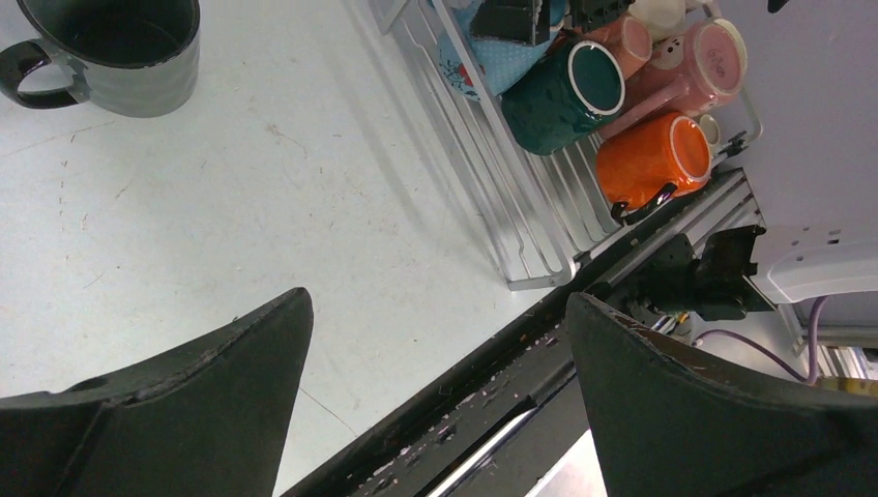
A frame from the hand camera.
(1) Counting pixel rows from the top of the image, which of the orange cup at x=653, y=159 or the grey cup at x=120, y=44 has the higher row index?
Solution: the orange cup
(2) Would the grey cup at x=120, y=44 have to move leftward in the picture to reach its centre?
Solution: no
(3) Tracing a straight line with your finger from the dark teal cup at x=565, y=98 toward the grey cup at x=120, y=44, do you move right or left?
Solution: left
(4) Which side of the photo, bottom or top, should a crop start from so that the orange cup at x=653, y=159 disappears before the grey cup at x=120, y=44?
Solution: bottom
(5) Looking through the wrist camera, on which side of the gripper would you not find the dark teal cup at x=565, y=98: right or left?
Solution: left
